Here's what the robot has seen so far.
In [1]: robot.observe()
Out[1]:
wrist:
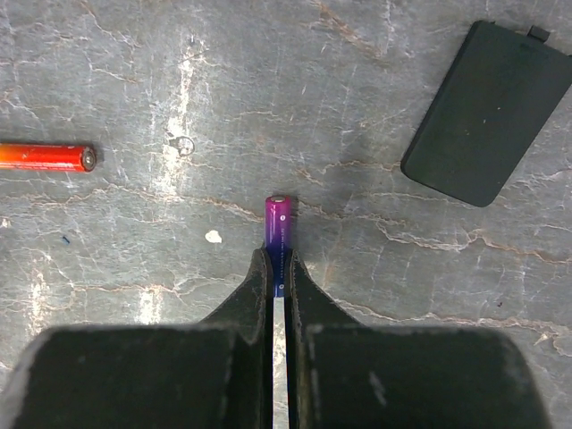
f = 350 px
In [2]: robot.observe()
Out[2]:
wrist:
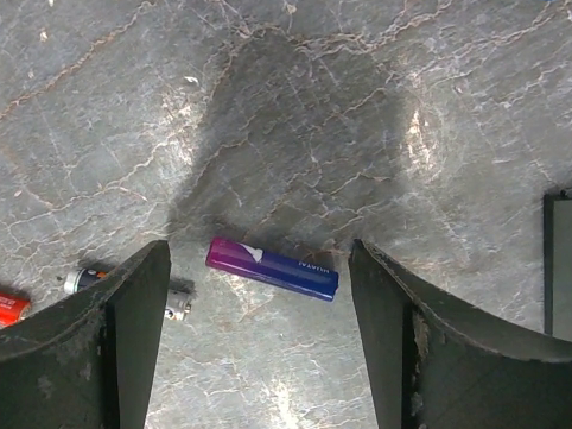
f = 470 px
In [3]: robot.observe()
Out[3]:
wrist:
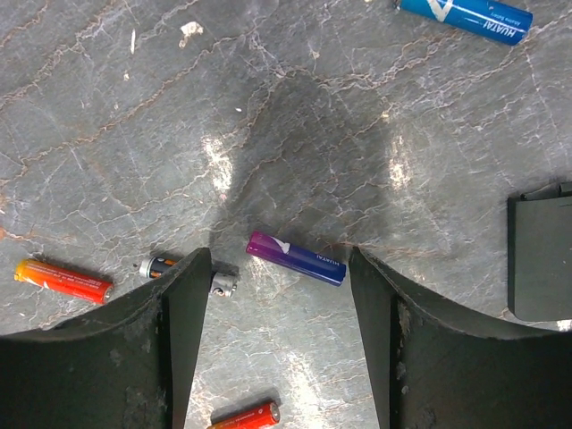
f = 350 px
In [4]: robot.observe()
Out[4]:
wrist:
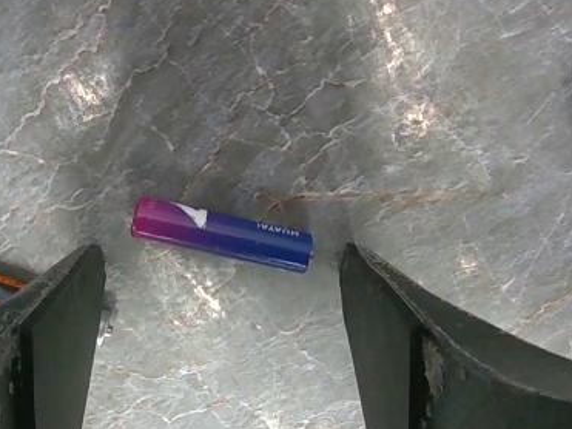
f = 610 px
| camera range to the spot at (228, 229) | 14.4 cm. |
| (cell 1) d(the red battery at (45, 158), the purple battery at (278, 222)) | 9.5 cm. |
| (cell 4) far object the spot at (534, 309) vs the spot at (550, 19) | The spot at (534, 309). |
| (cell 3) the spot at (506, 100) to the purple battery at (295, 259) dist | 9.9 cm. |
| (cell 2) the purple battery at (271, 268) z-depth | 14.8 cm. |
